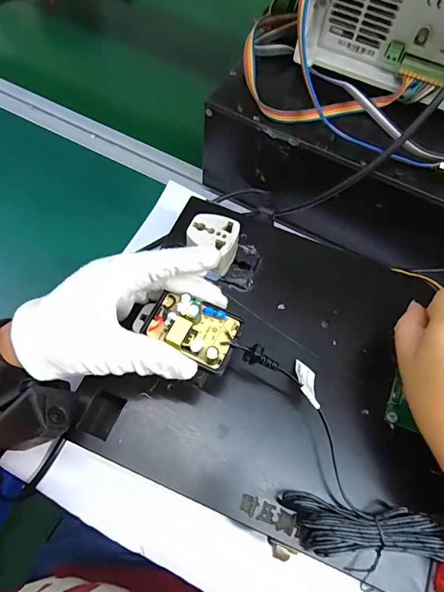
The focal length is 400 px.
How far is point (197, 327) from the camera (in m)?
0.24
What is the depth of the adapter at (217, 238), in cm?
32.4
